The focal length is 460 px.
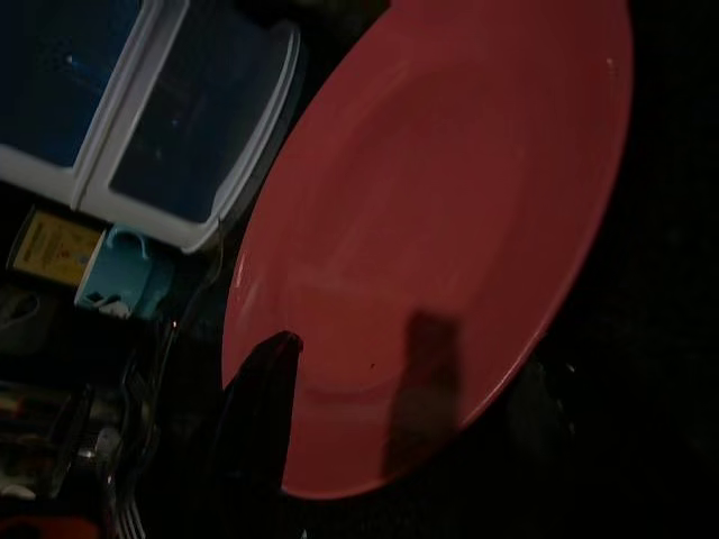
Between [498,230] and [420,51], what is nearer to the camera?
[498,230]

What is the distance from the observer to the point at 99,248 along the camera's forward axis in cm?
43.6

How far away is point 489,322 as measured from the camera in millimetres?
108

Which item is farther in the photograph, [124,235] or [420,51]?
[124,235]

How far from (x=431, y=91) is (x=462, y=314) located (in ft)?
0.368

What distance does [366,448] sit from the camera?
113mm

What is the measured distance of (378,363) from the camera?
0.147 meters

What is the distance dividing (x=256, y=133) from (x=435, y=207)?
24.3cm

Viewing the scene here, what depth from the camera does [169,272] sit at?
45.6cm

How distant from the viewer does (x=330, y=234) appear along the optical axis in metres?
0.208

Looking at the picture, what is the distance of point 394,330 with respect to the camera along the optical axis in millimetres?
150

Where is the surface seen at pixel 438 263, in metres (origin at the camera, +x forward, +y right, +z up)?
(0.145, 0.024, 0.002)

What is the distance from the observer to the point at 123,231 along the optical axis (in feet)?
1.391

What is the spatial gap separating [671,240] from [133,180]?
0.376m

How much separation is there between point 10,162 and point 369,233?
1.103 ft

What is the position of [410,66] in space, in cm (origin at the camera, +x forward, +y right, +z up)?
(20.0, 2.1, 9.0)

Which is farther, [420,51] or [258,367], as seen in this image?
[420,51]

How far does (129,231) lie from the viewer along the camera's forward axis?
424mm

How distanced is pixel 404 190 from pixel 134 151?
0.859 ft

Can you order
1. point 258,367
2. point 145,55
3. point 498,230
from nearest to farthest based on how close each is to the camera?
point 258,367 < point 498,230 < point 145,55

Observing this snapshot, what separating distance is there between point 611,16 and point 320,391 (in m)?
0.132

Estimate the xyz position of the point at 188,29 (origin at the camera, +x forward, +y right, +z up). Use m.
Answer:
(0.342, -0.132, 0.182)

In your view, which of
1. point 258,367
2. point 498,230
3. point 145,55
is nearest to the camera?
point 258,367
